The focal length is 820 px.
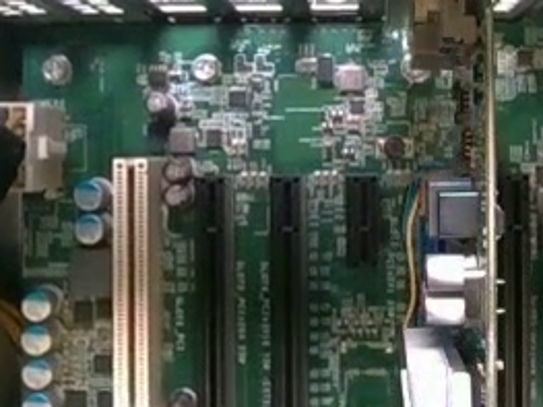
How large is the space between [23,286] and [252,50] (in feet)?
0.30

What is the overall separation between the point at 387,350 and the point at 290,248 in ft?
0.13

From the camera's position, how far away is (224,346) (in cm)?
23.4

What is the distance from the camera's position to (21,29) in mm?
236

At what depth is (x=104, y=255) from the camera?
232 mm

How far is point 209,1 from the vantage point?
0.21 m

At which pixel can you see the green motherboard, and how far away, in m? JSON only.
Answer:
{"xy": [314, 89], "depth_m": 0.228}

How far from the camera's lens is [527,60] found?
22.1 cm

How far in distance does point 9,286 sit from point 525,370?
144 millimetres

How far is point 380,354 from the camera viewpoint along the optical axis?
0.23m

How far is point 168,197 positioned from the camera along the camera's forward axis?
0.736 feet

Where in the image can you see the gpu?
(492,255)

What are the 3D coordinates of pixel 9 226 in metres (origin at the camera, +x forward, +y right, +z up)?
(0.235, -0.072, -0.006)

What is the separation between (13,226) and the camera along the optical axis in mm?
237

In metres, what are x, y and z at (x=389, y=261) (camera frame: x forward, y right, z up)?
(0.228, 0.033, -0.016)

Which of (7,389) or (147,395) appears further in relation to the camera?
(7,389)

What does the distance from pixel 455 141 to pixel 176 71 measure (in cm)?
8.1
